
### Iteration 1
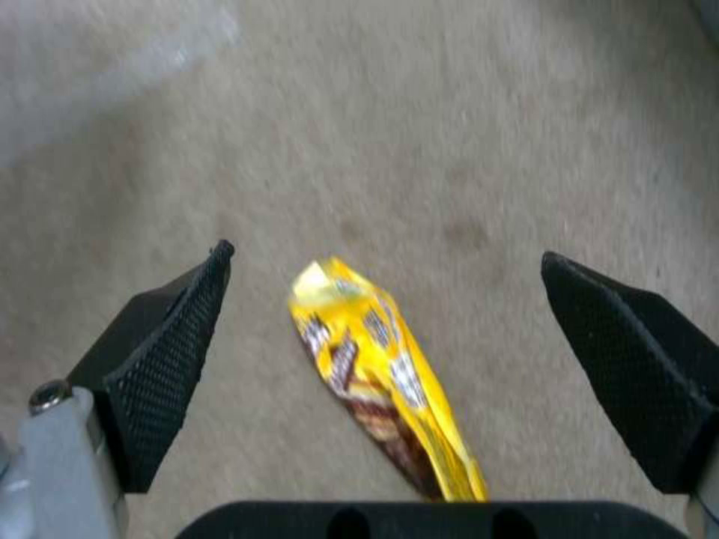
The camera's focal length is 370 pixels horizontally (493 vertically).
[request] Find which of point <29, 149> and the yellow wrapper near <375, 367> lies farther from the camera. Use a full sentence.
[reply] Of the two, point <29, 149> and the yellow wrapper near <375, 367>, the farther is point <29, 149>.

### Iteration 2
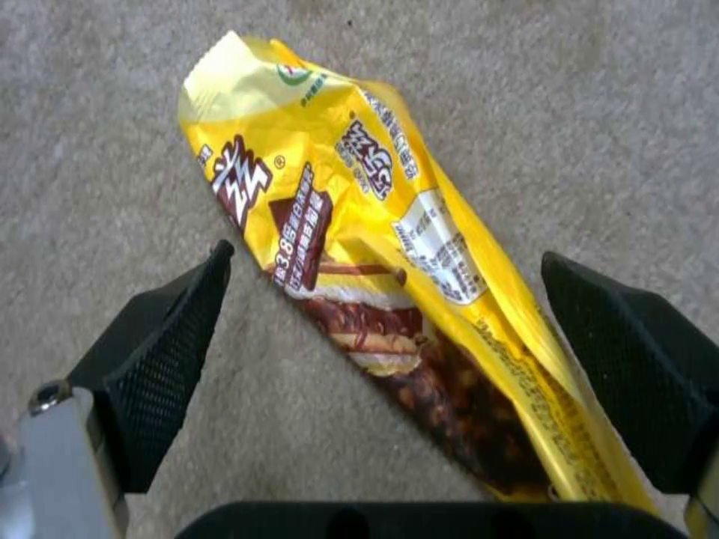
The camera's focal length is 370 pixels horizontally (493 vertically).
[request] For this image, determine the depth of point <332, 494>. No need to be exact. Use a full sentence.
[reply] From the lens, point <332, 494> is about 13 cm away.
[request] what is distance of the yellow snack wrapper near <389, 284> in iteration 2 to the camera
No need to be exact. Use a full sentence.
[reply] Measured from the camera, the yellow snack wrapper near <389, 284> in iteration 2 is 13 cm away.
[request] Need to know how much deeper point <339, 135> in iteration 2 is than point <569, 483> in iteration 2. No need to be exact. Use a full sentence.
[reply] Taking point <569, 483> in iteration 2 as the reference, point <339, 135> in iteration 2 is farther away by 3 cm.
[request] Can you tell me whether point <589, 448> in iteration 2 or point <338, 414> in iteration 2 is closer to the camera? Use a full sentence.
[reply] Between point <589, 448> in iteration 2 and point <338, 414> in iteration 2, the one more in the foreground is point <589, 448> in iteration 2.
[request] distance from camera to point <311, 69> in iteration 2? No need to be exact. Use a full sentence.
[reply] Point <311, 69> in iteration 2 appears at a camera distance of 13 cm.
